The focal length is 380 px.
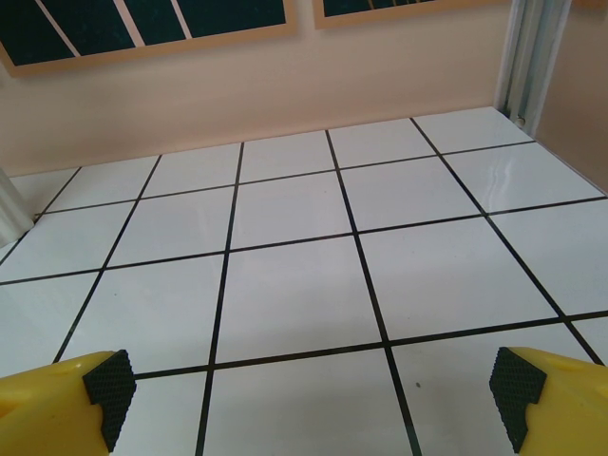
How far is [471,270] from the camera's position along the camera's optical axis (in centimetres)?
24.5

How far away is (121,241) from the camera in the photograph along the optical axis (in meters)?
0.32

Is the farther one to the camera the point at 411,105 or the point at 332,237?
the point at 411,105

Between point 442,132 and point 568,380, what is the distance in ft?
1.24

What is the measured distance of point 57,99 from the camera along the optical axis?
43.2 centimetres

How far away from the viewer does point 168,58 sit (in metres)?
0.42

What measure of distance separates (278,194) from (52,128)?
31.3 centimetres

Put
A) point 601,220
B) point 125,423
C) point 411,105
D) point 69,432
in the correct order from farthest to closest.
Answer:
point 411,105
point 601,220
point 125,423
point 69,432

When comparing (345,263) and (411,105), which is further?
(411,105)

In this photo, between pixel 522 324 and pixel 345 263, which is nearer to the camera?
pixel 522 324

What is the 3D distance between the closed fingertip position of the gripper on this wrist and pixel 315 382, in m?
0.11

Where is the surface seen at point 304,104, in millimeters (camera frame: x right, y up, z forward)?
(1, 156, 456)

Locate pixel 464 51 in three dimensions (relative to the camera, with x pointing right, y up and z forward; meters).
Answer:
(0.188, 0.211, 0.436)

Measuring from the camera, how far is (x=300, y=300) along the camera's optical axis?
243mm

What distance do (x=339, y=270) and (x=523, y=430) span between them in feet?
0.60

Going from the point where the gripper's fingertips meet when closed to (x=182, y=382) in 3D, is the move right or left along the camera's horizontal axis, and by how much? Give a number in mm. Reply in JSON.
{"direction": "left", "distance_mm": 69}

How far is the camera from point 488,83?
1.508ft

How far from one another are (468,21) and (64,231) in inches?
18.77

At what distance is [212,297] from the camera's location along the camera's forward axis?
0.839 feet

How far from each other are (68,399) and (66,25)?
1.496 ft

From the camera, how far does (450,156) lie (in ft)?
1.20

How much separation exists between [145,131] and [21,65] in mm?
140

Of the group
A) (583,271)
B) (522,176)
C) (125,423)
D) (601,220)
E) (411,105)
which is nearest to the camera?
(125,423)

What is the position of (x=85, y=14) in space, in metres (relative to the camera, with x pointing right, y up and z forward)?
(-0.228, 0.227, 0.388)

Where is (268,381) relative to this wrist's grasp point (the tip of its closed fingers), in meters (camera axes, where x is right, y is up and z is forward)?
(-0.021, -0.046, 0.108)

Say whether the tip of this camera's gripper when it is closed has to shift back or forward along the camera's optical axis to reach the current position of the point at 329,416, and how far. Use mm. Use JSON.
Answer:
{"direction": "forward", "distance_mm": 89}

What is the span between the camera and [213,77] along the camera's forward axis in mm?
433
